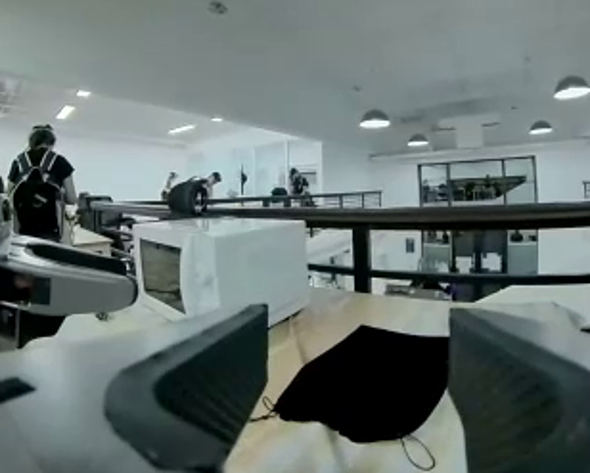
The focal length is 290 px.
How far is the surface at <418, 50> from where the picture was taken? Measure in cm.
338 cm
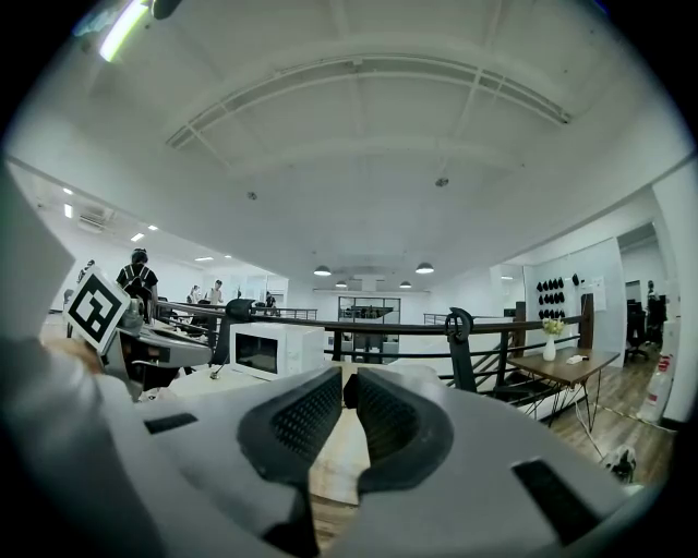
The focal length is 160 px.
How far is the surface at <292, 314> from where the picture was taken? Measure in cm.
623 cm
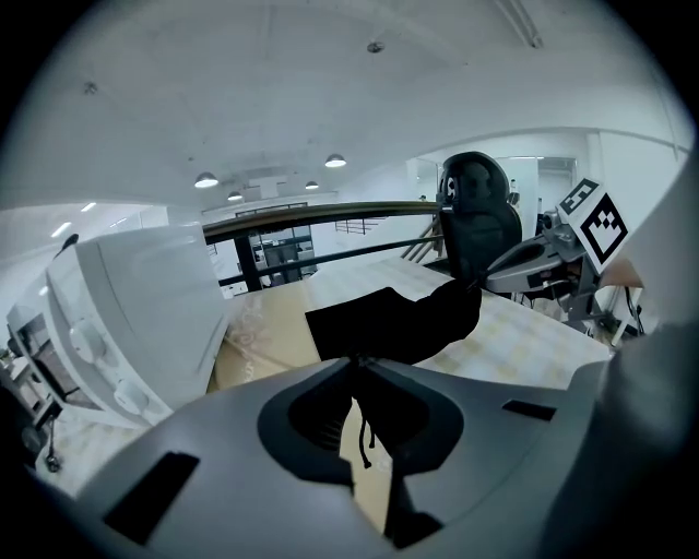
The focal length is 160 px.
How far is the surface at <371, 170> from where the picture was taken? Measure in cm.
437 cm
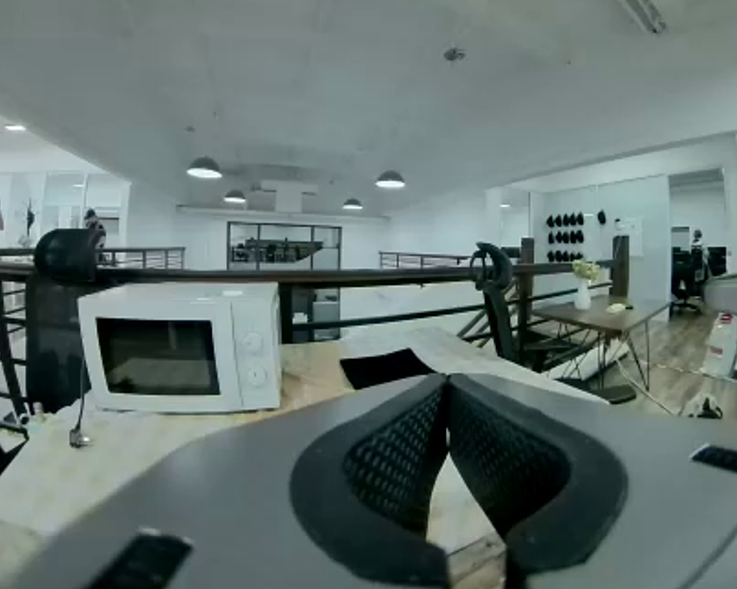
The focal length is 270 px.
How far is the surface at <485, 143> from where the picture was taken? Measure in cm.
345 cm
